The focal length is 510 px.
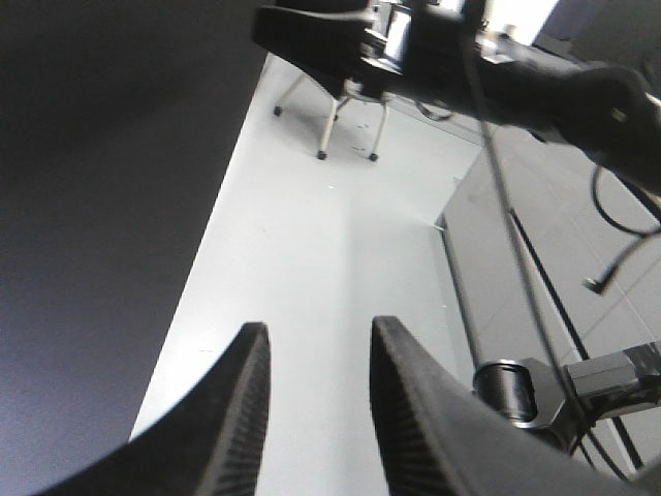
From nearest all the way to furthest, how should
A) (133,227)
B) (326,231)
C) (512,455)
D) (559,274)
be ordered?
1. (512,455)
2. (133,227)
3. (559,274)
4. (326,231)

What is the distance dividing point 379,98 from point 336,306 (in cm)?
150.7

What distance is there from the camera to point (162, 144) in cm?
56.1

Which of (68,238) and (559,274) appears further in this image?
(559,274)

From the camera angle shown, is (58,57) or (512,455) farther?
(58,57)

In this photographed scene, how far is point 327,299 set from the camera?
183.5 cm

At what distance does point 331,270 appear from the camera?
78.04 inches

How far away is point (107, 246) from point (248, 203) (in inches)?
67.01

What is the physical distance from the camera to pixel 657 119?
1.141 feet

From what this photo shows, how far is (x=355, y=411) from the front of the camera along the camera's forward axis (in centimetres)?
146.8

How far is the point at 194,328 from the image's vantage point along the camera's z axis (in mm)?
1480

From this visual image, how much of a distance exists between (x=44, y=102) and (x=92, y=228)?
0.486 ft

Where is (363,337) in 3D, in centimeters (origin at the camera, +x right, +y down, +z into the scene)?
(15.2, 38.6, 174.1)

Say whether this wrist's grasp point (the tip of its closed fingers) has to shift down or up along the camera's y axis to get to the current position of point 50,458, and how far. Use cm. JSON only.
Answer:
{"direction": "down", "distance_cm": 10.9}

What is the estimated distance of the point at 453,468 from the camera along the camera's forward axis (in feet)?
0.202

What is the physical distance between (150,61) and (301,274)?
1304 mm

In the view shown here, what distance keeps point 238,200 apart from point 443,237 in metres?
1.046

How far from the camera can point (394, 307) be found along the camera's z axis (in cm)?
195.5

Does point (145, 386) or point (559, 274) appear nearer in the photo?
point (145, 386)

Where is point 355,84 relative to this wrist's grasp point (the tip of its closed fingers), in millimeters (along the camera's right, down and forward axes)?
(25, -126, 225)

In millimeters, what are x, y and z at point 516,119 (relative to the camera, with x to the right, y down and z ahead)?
(141, -75, 363)

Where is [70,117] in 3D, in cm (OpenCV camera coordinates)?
(-24.1, -10.5, 49.6)

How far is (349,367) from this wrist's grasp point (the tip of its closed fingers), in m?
1.540

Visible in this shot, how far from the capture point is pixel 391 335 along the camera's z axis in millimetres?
105

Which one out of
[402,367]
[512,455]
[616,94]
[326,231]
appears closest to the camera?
[512,455]

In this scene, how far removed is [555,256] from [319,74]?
1371 mm

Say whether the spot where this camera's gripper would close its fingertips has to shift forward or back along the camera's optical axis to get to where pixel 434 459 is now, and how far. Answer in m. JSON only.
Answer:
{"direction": "back", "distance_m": 0.054}
